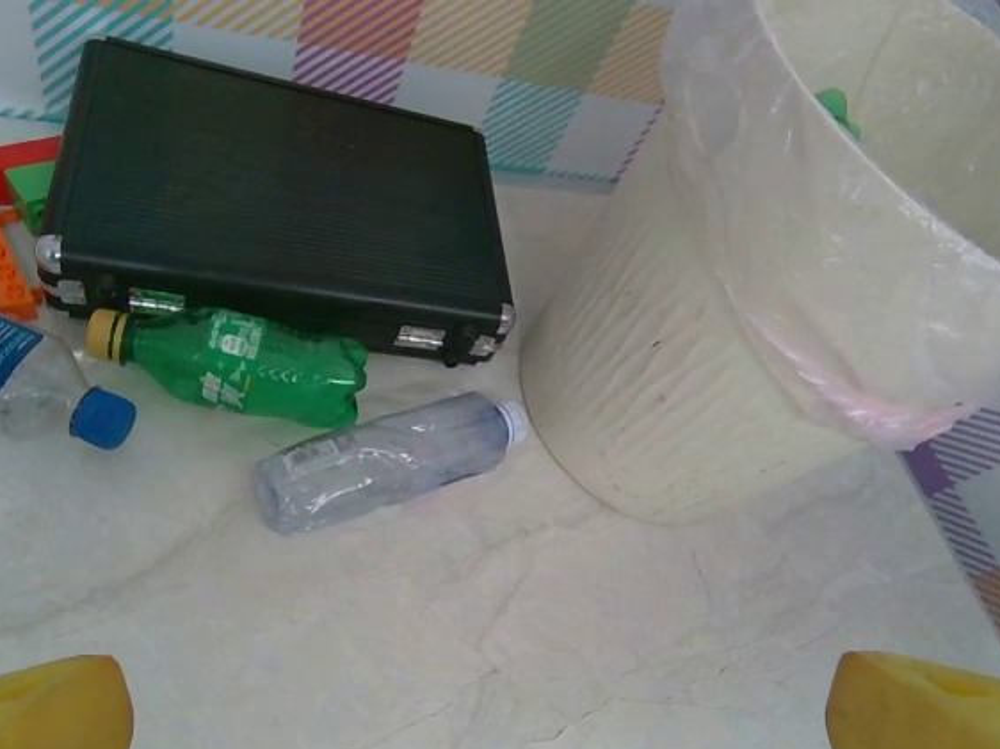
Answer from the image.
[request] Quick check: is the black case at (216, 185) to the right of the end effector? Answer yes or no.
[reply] No
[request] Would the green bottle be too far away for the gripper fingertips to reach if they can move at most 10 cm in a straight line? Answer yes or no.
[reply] Yes
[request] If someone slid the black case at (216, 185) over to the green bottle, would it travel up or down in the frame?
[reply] Down
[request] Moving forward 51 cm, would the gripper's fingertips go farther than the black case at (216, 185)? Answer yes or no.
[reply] Yes
